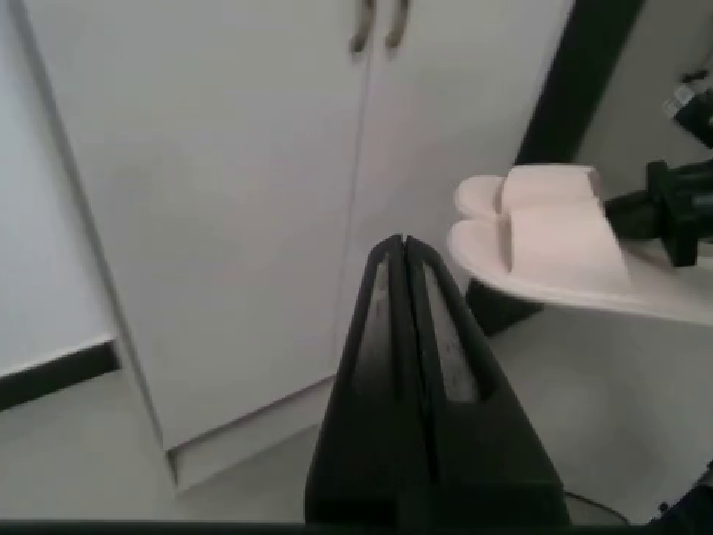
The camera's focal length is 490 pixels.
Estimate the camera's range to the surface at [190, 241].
about 0.369m
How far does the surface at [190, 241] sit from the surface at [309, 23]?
about 0.177m
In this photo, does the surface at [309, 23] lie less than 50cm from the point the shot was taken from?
yep
